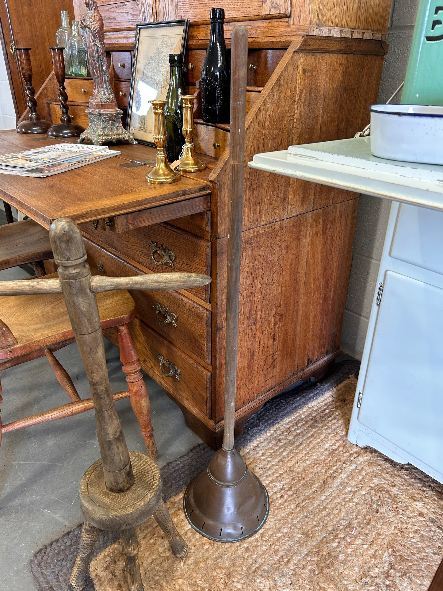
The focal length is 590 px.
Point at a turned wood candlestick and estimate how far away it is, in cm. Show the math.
Location: (63, 99)
Edge pixels: (56, 47), (66, 137)
Size in the image = √((66 - 56)² + (137 - 47)²) = 91 px
Real size ≈ 27.9 cm
Depth = focal length × real size / size in the image = 590 × 27.9 / 91 = 180.9 cm
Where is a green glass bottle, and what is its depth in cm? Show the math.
Location: (174, 107)
Edge pixels: (173, 161), (177, 53)
Size in the image = √((177 - 173)² + (161 - 53)²) = 108 px
Real size ≈ 27.7 cm
Depth = focal length × real size / size in the image = 590 × 27.7 / 108 = 151.3 cm
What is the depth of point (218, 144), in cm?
144.9
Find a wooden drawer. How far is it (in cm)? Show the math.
Location: (157, 241)
Edge pixels: (81, 226), (210, 265)
Size in the image = √((210 - 81)² + (265 - 226)²) = 135 px
Real size ≈ 33.9 cm
Depth = focal length × real size / size in the image = 590 × 33.9 / 135 = 148.2 cm
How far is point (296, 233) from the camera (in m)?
1.532
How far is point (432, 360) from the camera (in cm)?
140.2
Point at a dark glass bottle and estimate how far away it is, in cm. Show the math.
Location: (216, 73)
Edge pixels: (215, 121), (217, 8)
Size in the image = √((217 - 215)² + (121 - 8)²) = 113 px
Real size ≈ 27.3 cm
Depth = focal length × real size / size in the image = 590 × 27.3 / 113 = 142.5 cm
